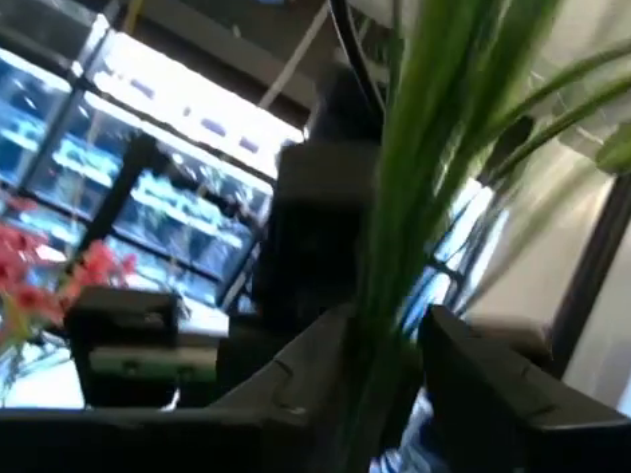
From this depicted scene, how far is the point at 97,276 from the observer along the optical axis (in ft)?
1.33

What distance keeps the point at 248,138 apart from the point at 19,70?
1.47 meters

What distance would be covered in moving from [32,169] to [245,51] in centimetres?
160.4

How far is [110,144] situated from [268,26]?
133.0 cm

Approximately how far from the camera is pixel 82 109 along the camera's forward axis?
2.95 metres

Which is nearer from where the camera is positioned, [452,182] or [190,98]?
[452,182]

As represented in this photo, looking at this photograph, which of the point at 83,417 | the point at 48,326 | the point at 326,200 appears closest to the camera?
the point at 83,417

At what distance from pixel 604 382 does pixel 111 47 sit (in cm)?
407.5

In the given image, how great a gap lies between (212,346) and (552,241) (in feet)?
11.26

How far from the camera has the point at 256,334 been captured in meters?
0.17

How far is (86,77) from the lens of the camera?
2.91 m

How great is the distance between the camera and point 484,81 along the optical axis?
0.09 m

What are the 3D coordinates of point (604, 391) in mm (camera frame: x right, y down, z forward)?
(2057, 1105, 2925)

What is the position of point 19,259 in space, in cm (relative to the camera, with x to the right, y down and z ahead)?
(-24.4, 1.9, 37.1)

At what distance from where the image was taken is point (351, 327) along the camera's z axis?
90 millimetres

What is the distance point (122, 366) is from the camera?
0.558ft

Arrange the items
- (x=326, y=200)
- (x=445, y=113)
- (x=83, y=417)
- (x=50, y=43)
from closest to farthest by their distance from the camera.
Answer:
(x=83, y=417) → (x=445, y=113) → (x=326, y=200) → (x=50, y=43)

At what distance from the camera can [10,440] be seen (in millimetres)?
38

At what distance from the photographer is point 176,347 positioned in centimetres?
17.4

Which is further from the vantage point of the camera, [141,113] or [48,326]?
[141,113]

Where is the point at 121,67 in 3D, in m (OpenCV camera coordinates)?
(-1.273, -1.111, 2.929)

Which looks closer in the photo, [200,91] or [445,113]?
[445,113]

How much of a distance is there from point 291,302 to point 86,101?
3.27 metres
